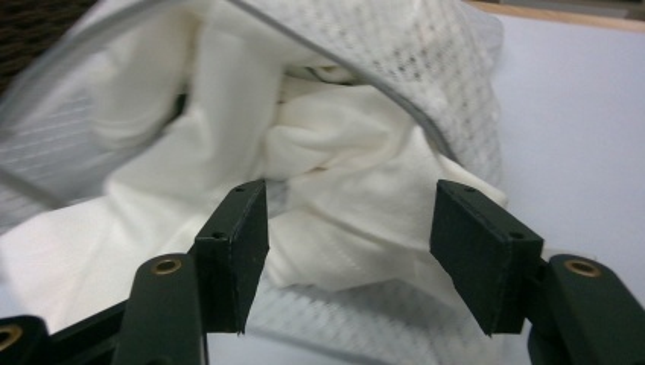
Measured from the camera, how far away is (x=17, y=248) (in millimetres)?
158

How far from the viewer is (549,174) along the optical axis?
0.602ft

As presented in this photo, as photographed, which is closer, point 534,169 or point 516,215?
point 516,215

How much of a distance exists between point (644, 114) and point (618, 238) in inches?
4.75

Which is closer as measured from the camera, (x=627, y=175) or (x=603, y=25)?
(x=627, y=175)

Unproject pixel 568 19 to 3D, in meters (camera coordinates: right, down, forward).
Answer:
(0.277, -0.183, 0.369)

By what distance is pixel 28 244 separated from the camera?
0.519 ft

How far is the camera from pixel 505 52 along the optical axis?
0.916 feet

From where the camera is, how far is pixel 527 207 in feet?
0.552

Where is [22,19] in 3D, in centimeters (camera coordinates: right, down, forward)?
(-22.6, -12.3, 24.9)

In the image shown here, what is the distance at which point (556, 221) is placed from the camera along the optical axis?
16.2 centimetres

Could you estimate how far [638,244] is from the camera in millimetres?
152

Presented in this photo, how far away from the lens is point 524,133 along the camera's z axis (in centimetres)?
20.8

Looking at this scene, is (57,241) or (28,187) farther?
(28,187)

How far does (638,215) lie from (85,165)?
296 mm

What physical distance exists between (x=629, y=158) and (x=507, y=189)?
82 mm

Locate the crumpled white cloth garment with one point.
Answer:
(335, 175)

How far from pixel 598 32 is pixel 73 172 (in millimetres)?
437
